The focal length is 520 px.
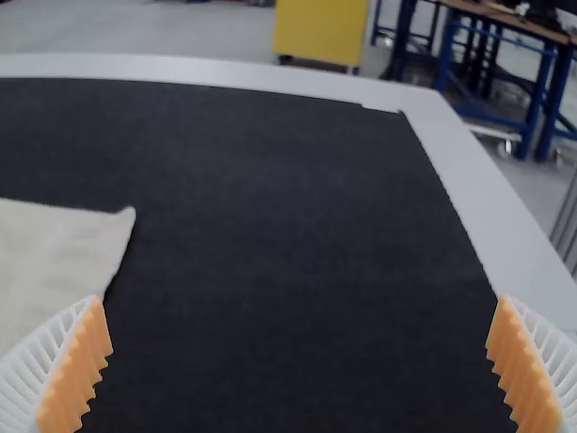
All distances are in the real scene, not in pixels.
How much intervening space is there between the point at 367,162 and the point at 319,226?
19.7cm

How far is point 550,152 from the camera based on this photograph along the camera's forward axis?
12.107 ft

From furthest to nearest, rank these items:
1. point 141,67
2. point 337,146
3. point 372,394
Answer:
point 141,67 → point 337,146 → point 372,394

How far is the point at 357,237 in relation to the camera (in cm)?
51.0

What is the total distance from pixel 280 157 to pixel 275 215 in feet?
0.483

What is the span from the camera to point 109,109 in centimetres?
74.1

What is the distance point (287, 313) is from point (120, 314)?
5.12 inches

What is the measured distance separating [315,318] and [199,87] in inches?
23.65

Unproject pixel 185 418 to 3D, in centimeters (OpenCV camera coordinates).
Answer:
(-6.4, 12.5, 29.6)

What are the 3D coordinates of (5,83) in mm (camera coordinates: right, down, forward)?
(-561, -268, 844)

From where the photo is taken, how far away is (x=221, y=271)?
43.4 centimetres

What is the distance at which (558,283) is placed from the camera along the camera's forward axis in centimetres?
48.5

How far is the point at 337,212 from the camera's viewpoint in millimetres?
552

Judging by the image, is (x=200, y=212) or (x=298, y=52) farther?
(x=298, y=52)

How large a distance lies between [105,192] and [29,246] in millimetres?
124

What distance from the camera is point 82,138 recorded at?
637 millimetres

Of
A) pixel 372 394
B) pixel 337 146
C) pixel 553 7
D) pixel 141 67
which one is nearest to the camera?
pixel 372 394

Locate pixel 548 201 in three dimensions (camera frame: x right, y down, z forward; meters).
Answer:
(1.608, -0.100, 2.852)

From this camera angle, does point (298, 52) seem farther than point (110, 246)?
Yes

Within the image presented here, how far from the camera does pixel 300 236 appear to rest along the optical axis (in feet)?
1.634

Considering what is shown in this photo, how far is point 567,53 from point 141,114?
3.397 meters

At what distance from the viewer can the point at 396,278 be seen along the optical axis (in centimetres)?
45.9

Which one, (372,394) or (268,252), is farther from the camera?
(268,252)
